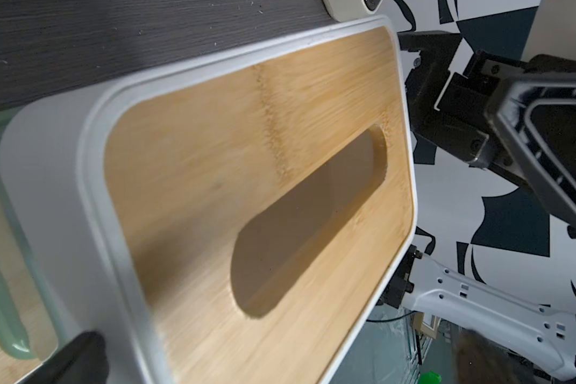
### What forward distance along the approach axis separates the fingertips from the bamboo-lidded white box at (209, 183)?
20 mm

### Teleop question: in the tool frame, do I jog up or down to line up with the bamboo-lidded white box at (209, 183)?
up

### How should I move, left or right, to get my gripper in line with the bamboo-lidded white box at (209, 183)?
left

